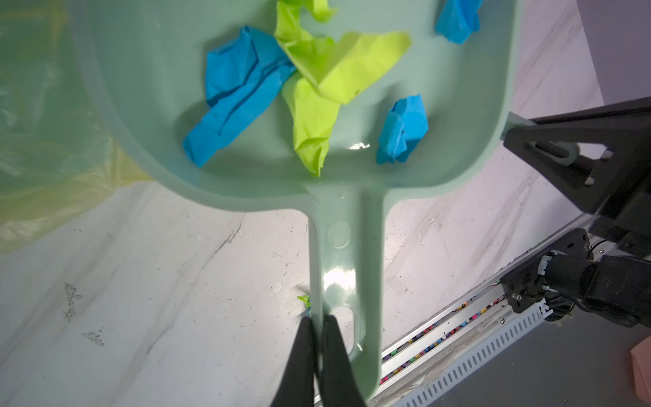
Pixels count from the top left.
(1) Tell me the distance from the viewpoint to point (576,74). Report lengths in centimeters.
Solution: 42.9
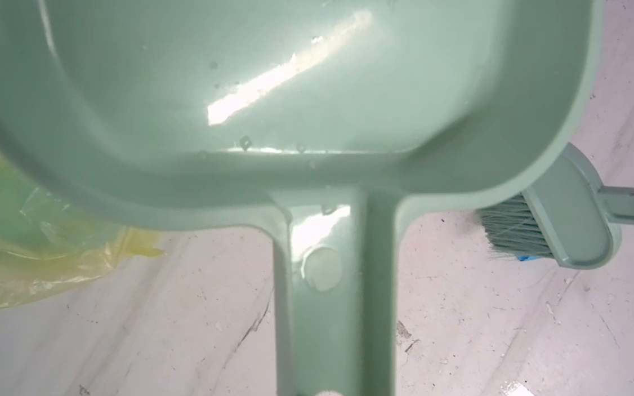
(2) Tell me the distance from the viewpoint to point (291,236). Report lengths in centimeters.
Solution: 8.4
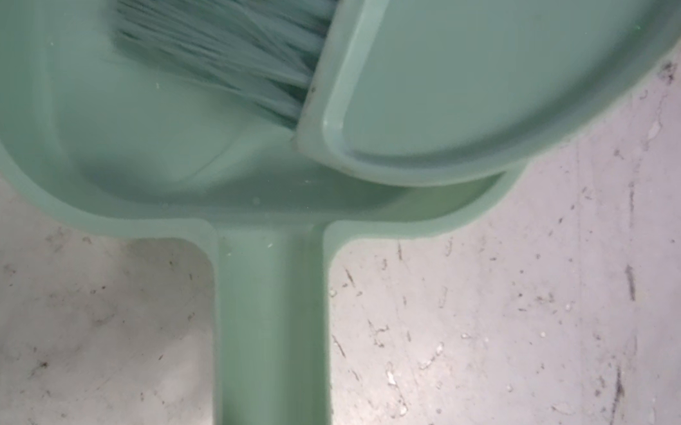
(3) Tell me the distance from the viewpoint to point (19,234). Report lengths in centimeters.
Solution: 10.9
